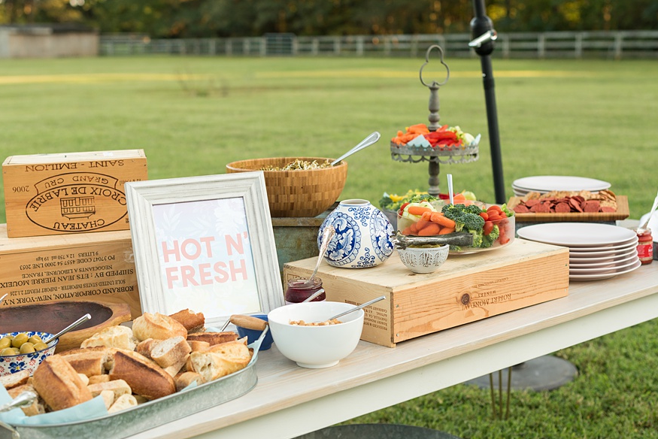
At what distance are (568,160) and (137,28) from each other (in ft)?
172

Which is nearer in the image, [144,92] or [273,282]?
[273,282]

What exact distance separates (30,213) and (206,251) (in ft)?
1.75

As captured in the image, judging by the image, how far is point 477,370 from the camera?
1733mm

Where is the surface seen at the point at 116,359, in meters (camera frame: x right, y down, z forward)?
(-0.38, 0.25, 1.41)

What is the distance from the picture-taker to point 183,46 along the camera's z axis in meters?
45.6

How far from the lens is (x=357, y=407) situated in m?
1.55

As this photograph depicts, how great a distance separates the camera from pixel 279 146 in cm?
1050

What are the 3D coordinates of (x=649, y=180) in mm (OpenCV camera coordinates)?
(3175, -391, 7941)

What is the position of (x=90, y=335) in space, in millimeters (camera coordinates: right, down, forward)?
(-483, 235, 1612)

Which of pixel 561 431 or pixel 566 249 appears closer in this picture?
pixel 566 249

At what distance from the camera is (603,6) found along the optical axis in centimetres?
3314

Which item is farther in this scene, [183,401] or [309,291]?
[309,291]

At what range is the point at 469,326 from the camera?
70.3 inches

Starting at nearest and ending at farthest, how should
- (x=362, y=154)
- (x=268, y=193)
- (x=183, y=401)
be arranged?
(x=183, y=401) < (x=268, y=193) < (x=362, y=154)

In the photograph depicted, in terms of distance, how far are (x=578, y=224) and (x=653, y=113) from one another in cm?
1181

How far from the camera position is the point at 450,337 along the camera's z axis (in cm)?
172

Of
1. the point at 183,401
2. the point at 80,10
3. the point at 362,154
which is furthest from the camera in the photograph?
the point at 80,10

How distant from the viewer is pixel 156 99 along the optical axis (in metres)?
16.9

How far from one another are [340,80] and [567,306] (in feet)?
65.2

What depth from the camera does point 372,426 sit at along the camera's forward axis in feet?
7.18

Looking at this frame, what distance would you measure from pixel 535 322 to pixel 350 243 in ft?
1.49

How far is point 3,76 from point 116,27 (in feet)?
114
